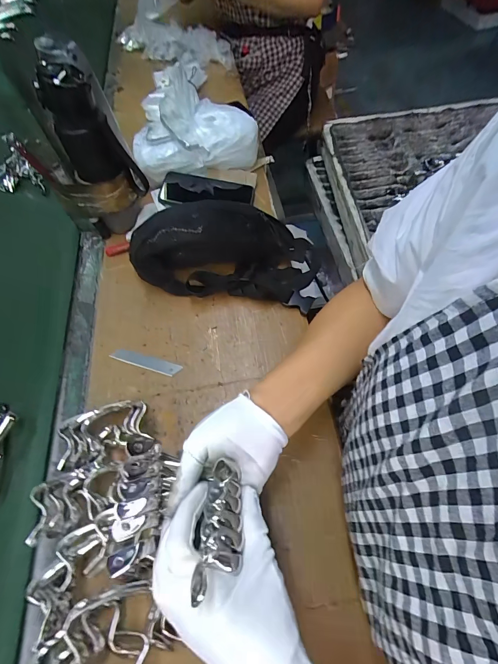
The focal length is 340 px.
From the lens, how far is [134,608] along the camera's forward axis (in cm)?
32.5

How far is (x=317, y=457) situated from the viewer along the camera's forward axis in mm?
398

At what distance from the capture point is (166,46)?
3.133ft

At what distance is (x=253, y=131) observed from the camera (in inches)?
24.87

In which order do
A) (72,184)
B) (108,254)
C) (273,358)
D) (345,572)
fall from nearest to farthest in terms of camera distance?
(345,572), (273,358), (72,184), (108,254)

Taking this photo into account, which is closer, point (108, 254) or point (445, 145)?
point (108, 254)

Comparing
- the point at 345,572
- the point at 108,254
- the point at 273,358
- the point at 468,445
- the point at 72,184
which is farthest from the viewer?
the point at 108,254

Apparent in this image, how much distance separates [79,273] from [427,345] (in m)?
0.545

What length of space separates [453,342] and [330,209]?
75.1cm

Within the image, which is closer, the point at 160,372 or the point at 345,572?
the point at 345,572

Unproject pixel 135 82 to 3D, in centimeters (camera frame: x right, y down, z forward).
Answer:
(-37.1, -81.4, 109.6)

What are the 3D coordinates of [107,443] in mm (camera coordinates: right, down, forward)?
(-170, 134, 403)

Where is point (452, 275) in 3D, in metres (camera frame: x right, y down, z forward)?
(0.122, -0.034, 0.202)

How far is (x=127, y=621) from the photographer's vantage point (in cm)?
32.1

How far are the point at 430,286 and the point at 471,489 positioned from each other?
0.120m

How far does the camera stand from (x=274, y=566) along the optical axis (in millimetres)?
252

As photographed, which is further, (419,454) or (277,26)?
(277,26)

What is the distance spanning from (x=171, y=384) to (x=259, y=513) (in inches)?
8.66

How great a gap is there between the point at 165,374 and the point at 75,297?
0.216 m

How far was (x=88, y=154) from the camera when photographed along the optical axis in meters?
0.486

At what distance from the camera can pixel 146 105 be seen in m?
0.750

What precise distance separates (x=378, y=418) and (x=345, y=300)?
175mm

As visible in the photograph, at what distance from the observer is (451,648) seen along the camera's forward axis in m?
0.173
